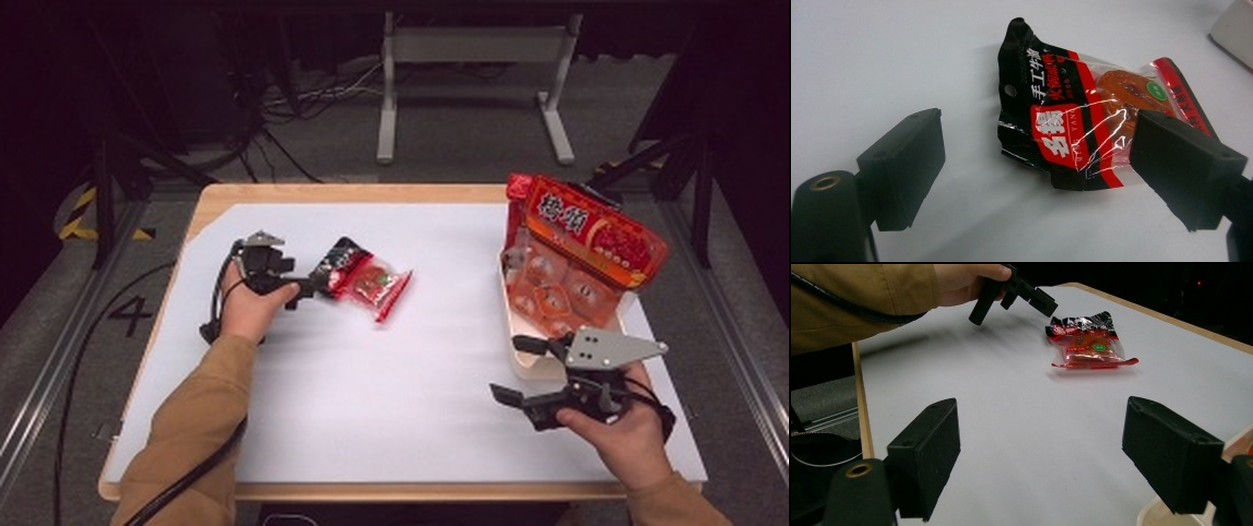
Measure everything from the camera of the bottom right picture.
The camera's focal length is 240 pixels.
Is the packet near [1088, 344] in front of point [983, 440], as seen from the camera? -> no
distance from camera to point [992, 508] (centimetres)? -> around 19.4 cm
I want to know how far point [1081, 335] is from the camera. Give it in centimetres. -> around 37.2 cm
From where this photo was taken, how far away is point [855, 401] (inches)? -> around 50.9 in
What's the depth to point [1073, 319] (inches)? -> around 16.5 in
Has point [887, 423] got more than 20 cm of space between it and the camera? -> yes
